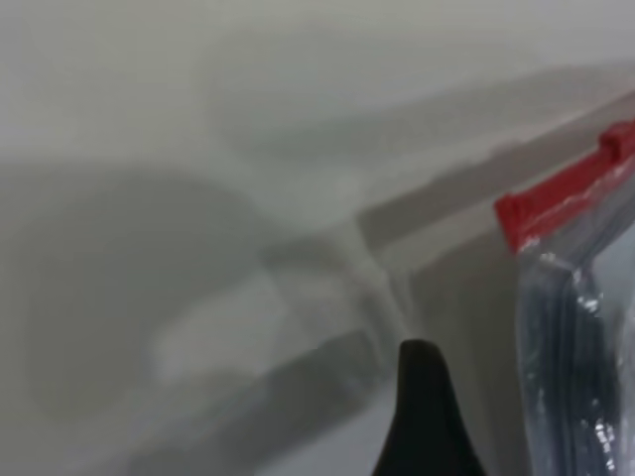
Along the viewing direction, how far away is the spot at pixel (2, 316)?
4.6 inches
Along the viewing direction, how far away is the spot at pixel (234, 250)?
5.5 inches
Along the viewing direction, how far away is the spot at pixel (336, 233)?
6.1 inches
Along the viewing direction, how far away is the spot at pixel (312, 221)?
6.0 inches
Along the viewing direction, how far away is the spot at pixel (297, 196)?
5.9 inches
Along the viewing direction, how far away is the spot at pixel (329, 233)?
6.1 inches
